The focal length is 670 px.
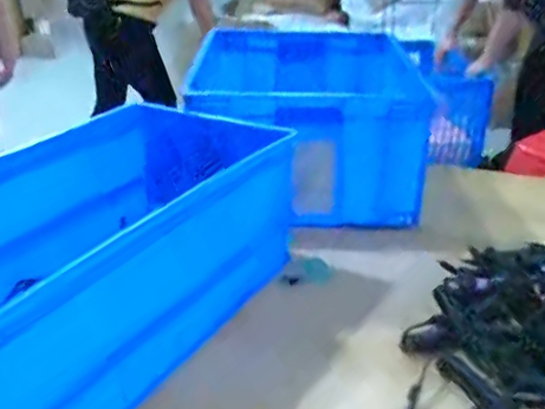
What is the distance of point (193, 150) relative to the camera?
104.9 cm

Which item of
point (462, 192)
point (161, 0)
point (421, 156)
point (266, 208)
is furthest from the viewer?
point (161, 0)

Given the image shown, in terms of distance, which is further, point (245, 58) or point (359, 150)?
point (245, 58)

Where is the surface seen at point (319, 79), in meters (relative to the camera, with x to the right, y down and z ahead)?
(0.108, -0.285, 1.537)

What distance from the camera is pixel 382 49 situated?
1.509 meters

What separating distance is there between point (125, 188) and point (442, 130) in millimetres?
2025

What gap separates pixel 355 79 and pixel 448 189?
364 mm

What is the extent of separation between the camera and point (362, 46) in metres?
1.496

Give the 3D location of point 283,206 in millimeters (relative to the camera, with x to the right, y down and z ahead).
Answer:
(17, 3, 1086)

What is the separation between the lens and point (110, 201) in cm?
106.5

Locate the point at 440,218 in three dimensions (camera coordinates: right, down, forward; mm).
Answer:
(328, 27, 1311)

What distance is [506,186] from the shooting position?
58.18 inches

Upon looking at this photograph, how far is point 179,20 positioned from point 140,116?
5.710 ft

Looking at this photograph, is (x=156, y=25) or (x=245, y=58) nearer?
(x=245, y=58)

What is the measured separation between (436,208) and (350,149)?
322 mm

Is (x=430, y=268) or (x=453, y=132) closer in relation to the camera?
(x=430, y=268)

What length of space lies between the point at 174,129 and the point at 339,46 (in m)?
0.590

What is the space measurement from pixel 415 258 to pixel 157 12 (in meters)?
1.918

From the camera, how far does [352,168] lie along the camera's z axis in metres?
1.110

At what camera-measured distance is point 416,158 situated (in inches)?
43.75

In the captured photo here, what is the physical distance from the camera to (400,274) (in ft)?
3.487

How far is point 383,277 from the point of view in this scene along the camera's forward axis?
1.070 metres

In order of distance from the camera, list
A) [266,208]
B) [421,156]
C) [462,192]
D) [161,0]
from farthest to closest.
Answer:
1. [161,0]
2. [462,192]
3. [421,156]
4. [266,208]
